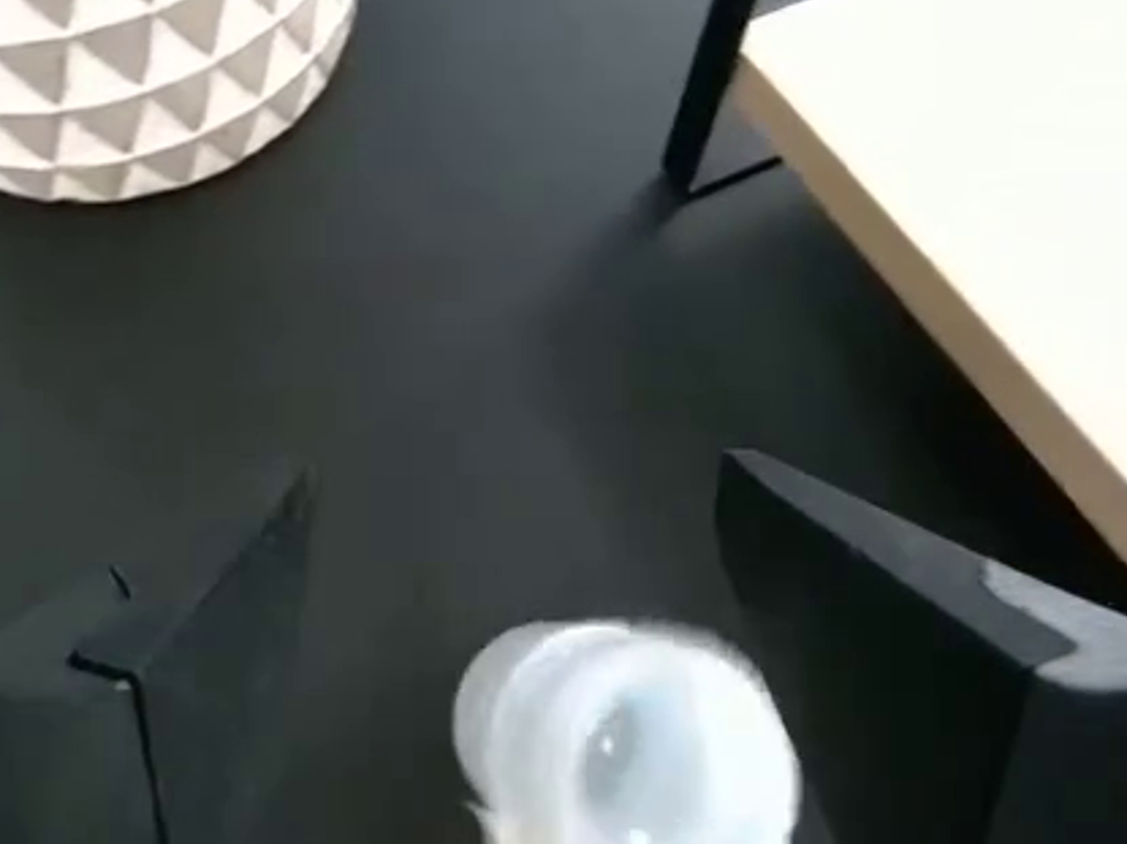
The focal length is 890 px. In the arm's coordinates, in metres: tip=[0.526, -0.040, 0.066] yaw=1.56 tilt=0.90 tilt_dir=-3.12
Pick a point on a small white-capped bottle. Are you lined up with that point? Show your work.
Small white-capped bottle: at (623, 736)
Going straight down, the gripper lands at: (520, 636)
Error right in the image ≈ 0.016 m
Error up in the image ≈ -0.019 m
Image right, in the arm's axes = (cos(yaw), sin(yaw)) = (cos(1.56), sin(1.56)) = (0.011, 1.000)
Image up, in the arm's axes = (-sin(yaw), cos(yaw)) = (-1.000, 0.011)
Move = error right · image right + error up · image up = 0.016 · (0.011, 1.000) + (-0.019) · (-1.000, 0.011) = (0.019, 0.016) m
New position = tip + move = (0.526, -0.040) + (0.019, 0.016) = (0.545, -0.024) m
Distance to move = √(0.019² + 0.016²) = 0.025 m
Lined up (within 0.02 m)? 0.025 ≥ 0.02, so no
